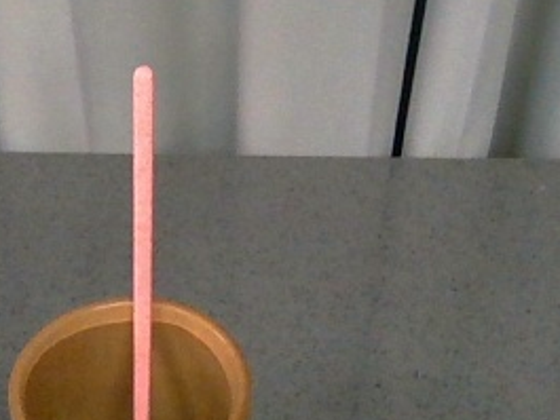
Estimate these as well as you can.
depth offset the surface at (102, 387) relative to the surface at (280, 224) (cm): -25.9
